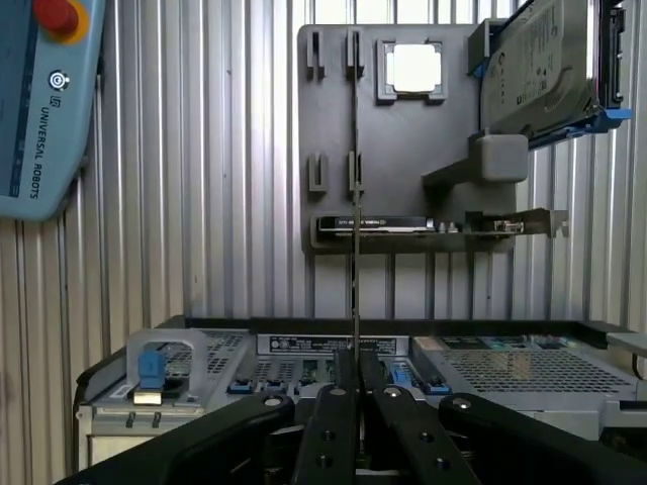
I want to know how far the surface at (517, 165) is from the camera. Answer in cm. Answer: about 24.3 cm
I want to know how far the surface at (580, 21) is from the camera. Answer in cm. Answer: about 24.0 cm
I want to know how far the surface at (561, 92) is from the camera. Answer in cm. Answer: about 25.9 cm
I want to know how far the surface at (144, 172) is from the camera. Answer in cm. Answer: about 38.1 cm
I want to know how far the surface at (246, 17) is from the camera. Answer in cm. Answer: about 37.8 cm
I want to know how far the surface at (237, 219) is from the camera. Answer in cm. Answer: about 38.4 cm
